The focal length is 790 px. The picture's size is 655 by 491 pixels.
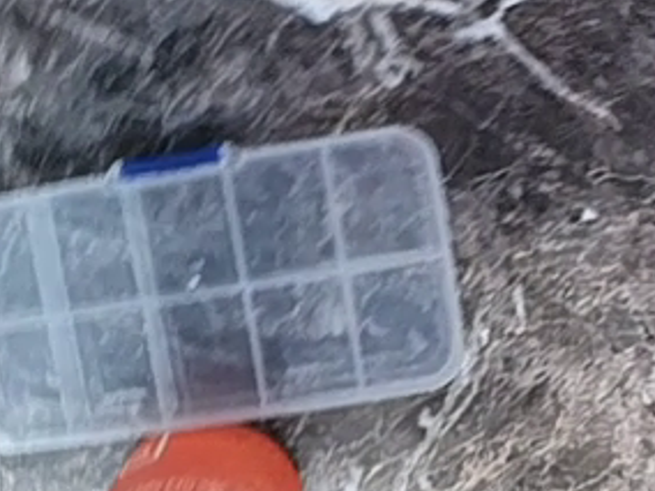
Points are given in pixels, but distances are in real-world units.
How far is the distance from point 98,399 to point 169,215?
0.050m

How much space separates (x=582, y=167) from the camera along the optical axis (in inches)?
8.40

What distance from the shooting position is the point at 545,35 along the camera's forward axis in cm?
21.1

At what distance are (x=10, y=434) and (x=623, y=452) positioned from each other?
0.571ft

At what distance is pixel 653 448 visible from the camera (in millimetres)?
220

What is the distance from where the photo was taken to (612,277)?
0.708 ft

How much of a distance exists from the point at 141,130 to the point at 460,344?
100 mm

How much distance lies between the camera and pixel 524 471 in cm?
21.8

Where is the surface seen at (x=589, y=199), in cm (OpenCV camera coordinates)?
(7.4, -1.3, 21.4)

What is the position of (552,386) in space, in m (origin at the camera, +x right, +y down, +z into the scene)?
(0.065, 0.039, 0.217)

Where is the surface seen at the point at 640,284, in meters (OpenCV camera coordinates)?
(0.090, 0.010, 0.217)

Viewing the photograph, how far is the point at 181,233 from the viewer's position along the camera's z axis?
0.190 m

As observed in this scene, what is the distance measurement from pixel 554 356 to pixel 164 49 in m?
0.136

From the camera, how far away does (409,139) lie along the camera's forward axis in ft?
0.627

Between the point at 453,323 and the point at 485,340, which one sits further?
the point at 485,340

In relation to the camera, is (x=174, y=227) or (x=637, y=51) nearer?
(x=174, y=227)

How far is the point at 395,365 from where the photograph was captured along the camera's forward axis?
19.2 centimetres

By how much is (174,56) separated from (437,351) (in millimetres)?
103

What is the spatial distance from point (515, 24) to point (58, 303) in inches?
5.62

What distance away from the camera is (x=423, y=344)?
0.629 feet
